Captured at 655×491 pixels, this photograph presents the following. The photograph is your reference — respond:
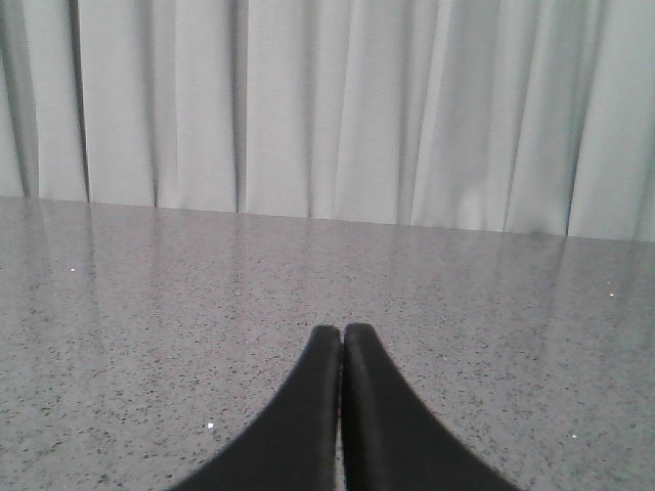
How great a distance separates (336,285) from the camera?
53.1 centimetres

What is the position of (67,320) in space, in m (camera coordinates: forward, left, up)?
(0.429, 0.209, -0.081)

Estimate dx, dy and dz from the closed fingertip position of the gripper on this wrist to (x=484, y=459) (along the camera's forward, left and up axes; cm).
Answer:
(17.1, -9.6, -10.5)

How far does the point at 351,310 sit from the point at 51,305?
27.1 cm

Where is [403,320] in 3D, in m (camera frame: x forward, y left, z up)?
(0.459, -0.080, -0.088)

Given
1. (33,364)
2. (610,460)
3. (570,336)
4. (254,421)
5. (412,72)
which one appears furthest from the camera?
(412,72)

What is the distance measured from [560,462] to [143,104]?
71.9cm

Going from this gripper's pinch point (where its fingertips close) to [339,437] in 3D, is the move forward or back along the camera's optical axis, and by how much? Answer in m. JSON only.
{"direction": "forward", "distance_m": 0.076}

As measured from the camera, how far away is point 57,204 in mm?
800

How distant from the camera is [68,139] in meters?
0.803

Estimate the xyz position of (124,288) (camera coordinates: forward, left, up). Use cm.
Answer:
(49.8, 18.8, -6.3)

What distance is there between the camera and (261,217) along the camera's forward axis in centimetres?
78.1

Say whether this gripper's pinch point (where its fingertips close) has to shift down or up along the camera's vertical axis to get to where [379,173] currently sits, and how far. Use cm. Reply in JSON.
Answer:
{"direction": "up", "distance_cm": 10.8}

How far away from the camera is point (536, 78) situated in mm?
705

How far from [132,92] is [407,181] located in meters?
0.445

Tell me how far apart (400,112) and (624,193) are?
34.6cm

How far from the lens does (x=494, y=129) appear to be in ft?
2.508

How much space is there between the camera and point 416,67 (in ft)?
2.470

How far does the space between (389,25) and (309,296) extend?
43.4cm

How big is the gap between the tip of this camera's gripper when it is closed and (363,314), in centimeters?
35.4

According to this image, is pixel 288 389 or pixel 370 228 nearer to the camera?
pixel 288 389

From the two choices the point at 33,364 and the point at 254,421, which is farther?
the point at 33,364

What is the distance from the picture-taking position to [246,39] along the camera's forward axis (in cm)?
74.8

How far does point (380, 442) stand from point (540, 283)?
555mm

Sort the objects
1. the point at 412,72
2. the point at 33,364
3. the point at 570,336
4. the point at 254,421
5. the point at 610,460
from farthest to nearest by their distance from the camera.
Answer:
the point at 412,72 > the point at 570,336 > the point at 33,364 > the point at 610,460 > the point at 254,421

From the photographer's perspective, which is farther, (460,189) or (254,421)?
(460,189)

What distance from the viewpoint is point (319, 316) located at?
46.0 cm
